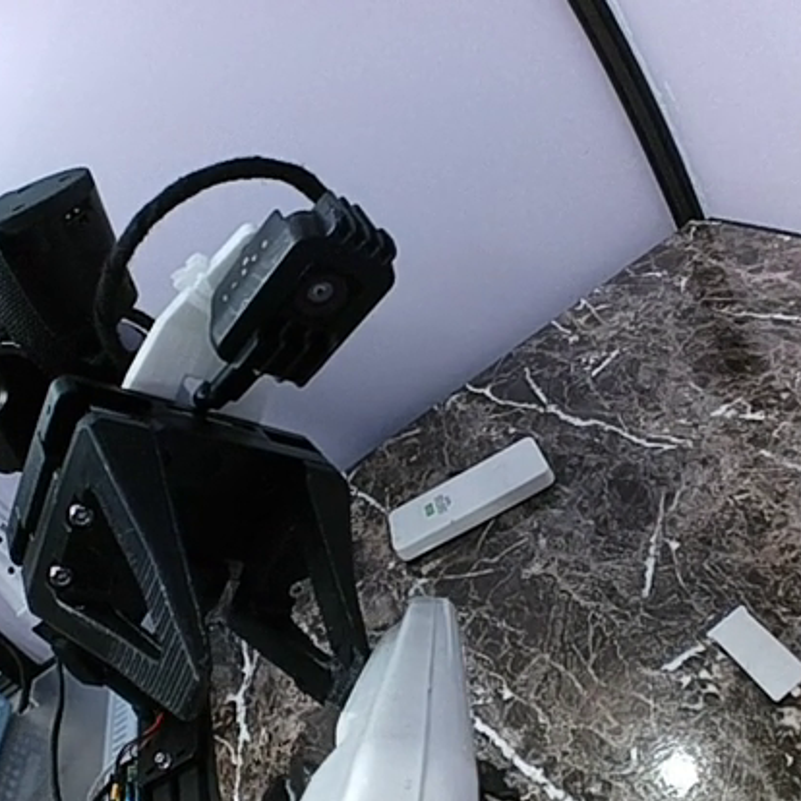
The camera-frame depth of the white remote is 506 mm.
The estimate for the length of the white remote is 136 mm.
